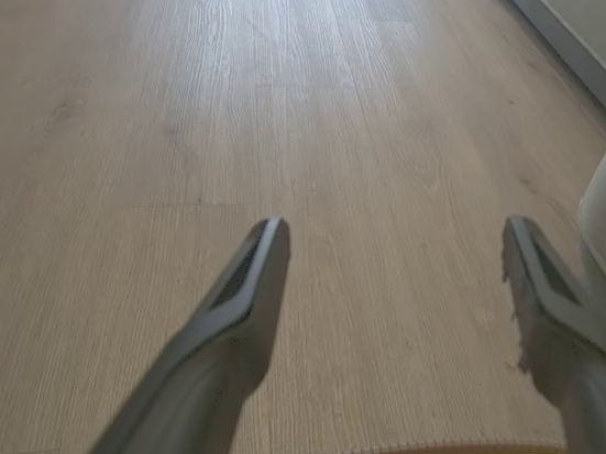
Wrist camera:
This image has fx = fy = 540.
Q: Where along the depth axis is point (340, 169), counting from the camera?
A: 820 mm
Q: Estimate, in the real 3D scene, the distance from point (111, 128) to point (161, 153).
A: 99 mm
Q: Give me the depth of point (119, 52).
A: 1035 mm
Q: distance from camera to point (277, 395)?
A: 569 mm
